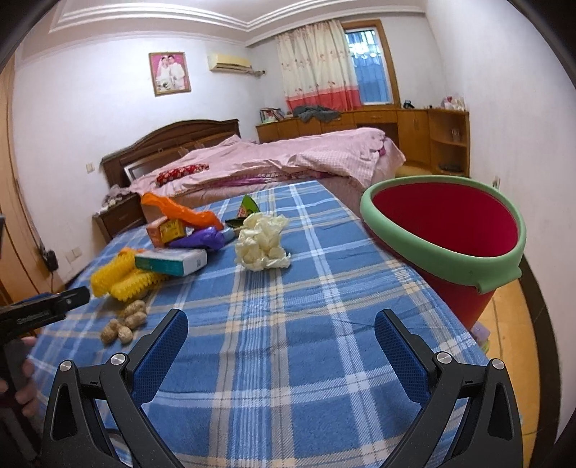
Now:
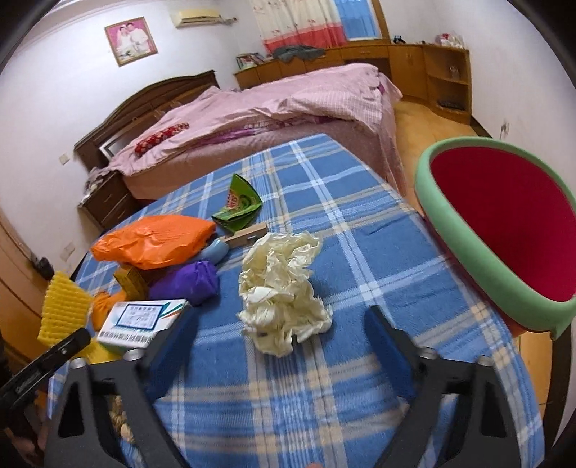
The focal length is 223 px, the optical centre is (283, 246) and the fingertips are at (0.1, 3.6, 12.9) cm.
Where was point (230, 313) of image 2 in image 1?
[228, 264]
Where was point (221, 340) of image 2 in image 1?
[219, 276]
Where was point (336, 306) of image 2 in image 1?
[294, 259]
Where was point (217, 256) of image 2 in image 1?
[226, 236]
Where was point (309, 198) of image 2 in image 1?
[292, 214]
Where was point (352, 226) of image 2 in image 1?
[315, 226]
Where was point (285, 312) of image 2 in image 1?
[262, 253]
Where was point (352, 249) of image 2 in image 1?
[311, 235]
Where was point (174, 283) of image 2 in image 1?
[194, 238]
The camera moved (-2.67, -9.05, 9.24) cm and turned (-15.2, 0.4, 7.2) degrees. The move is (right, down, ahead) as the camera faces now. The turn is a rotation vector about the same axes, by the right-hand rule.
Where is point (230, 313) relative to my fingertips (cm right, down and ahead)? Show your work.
Same point in image 1: (228, 264)
Lens distortion: small
With the camera's turn undone = (228, 264) rotated by (15.2, -0.4, -7.2) degrees = (225, 211)
Disparity in y = 211 − 313 = -102 px
Pixels from centre = 211 − 246 = -35 px
Depth = (focal length × move down − pixels from centre × move ahead) ÷ disparity = (223 × (-9.05) − (-35) × 9.24) ÷ (-102) = (-2018.15 − (-323.4)) ÷ (-102) = -1694.75 ÷ (-102) = 16.6 cm
Right of the camera ≈ -4.2 cm
Down from the camera ≈ 5.3 cm
From the fingertips = (right, down, depth) − fingertips = (-4.2, 5.3, 16.6) − (0.1, 3.6, 12.9) = (-4.3, 1.7, 3.7) cm
Would closing now pinch that exact spot? no
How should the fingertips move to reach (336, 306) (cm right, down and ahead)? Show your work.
Same point in image 1: (294, 259)
Lens distortion: small
With the camera's turn undone = (294, 259) rotated by (15.2, -0.4, -7.2) degrees = (290, 198)
Disparity in y = 198 − 306 = -108 px
Pixels from centre = 198 − 246 = -48 px
Depth = (focal length × move down − pixels from centre × move ahead) ÷ disparity = (223 × (-9.05) − (-48) × 9.24) ÷ (-108) = (-2018.15 − (-443.52)) ÷ (-108) = -1574.63 ÷ (-108) = 14.6 cm
Right of the camera ≈ 3.6 cm
Down from the camera ≈ 4.1 cm
From the fingertips = (right, down, depth) − fingertips = (3.6, 4.1, 14.6) − (0.1, 3.6, 12.9) = (3.5, 0.5, 1.7) cm
Would closing now pinch that exact spot? maybe
